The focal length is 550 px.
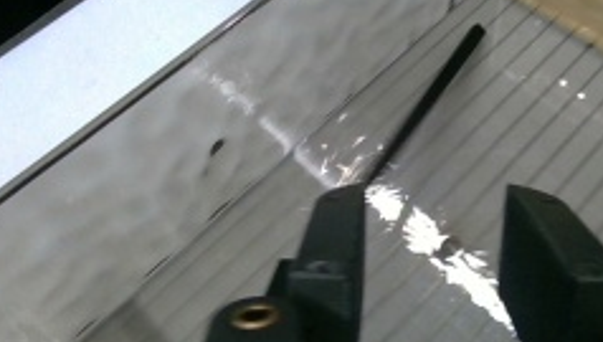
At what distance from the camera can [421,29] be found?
23.9cm

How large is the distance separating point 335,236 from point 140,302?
14.4cm

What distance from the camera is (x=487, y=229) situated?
19.3 cm

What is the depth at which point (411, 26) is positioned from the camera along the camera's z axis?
9.17 inches

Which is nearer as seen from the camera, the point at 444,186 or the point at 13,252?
the point at 13,252

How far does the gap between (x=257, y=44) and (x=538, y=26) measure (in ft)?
0.431

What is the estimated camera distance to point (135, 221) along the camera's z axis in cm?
19.0

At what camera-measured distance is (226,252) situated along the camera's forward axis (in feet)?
0.692

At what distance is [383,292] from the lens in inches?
7.50

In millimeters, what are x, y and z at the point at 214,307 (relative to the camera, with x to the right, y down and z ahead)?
(-30, 49, 202)

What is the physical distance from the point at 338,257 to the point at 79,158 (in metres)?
0.104

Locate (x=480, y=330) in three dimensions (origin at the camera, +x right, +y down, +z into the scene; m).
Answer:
(0.060, 0.054, 0.177)

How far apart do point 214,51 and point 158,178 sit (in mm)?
46

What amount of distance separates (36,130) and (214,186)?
0.102m

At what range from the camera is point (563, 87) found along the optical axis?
21.5 cm

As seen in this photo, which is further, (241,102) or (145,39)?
(145,39)

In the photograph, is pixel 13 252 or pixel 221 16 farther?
pixel 221 16

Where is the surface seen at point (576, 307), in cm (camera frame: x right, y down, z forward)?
(3.5, 1.7, 6.5)

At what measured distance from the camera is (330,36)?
0.201 meters

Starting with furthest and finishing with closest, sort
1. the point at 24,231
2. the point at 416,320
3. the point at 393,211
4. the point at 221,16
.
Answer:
1. the point at 221,16
2. the point at 393,211
3. the point at 416,320
4. the point at 24,231

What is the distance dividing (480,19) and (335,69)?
0.252 ft

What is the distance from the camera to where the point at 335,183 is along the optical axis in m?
0.215

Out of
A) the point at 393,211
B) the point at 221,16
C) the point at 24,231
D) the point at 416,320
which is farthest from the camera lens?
the point at 221,16
